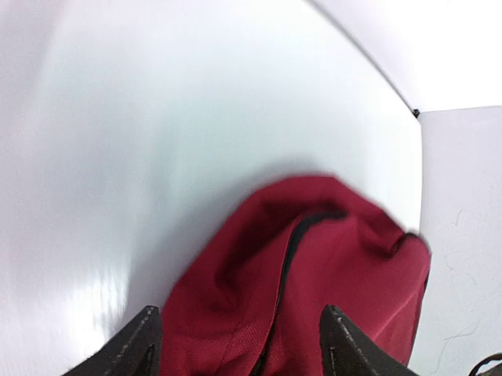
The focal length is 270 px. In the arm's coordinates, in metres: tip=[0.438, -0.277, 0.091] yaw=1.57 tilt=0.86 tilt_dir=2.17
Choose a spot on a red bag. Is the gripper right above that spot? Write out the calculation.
Red bag: at (306, 246)
Going straight down, the gripper lands at: (150, 264)
Offset right in the image ≈ 0.083 m
Offset up in the image ≈ 0.010 m
Image right, in the arm's axes = (cos(yaw), sin(yaw)) = (cos(1.57), sin(1.57)) = (0.001, 1.000)
Image up, in the arm's axes = (-sin(yaw), cos(yaw)) = (-1.000, 0.001)
Move = offset right × image right + offset up × image up = 0.083 × (0.001, 1.000) + 0.010 × (-1.000, 0.001) = (-0.010, 0.083) m
Goal = tip + move = (0.438, -0.277) + (-0.010, 0.083) = (0.428, -0.194) m
Distance to move = √((-0.010)² + 0.083²) = 0.084 m
Lined up (within 0.02 m)? 0.084 ≥ 0.02, so no
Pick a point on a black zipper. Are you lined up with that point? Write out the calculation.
Black zipper: at (311, 219)
Going straight down, the gripper lands at: (150, 264)
Offset right in the image ≈ 0.095 m
Offset up in the image ≈ 0.026 m
Image right, in the arm's axes = (cos(yaw), sin(yaw)) = (cos(1.57), sin(1.57)) = (0.001, 1.000)
Image up, in the arm's axes = (-sin(yaw), cos(yaw)) = (-1.000, 0.001)
Move = offset right × image right + offset up × image up = 0.095 × (0.001, 1.000) + 0.026 × (-1.000, 0.001) = (-0.026, 0.095) m
Goal = tip + move = (0.438, -0.277) + (-0.026, 0.095) = (0.412, -0.182) m
Distance to move = √((-0.026)² + 0.095²) = 0.098 m
Lined up (within 0.02 m)? 0.098 ≥ 0.02, so no
